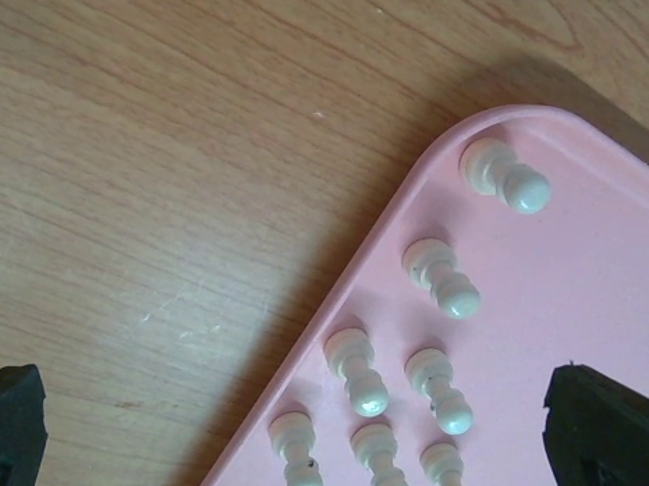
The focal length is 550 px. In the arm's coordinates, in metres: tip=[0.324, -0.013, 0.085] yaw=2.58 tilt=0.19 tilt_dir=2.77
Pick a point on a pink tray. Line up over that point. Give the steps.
Pink tray: pixel (617, 280)
Spot straight below the gripper: (248, 226)
Error right in the picture ≈ 0.128 m
Error up in the picture ≈ -0.031 m
Picture right, in the arm's axes = (cos(yaw), sin(yaw)) = (cos(2.58), sin(2.58)) = (-0.846, 0.533)
Picture up, in the arm's axes = (-sin(yaw), cos(yaw)) = (-0.533, -0.846)
Move = error right × picture right + error up × picture up = 0.128 × (-0.846, 0.533) + (-0.031) × (-0.533, -0.846) = (-0.092, 0.094) m
New position = tip + move = (0.324, -0.013) + (-0.092, 0.094) = (0.232, 0.081) m
Length of the move = √((-0.092)² + 0.094²) = 0.132 m
Already lined up (within 0.02 m)? 0.132 ≥ 0.02, so no
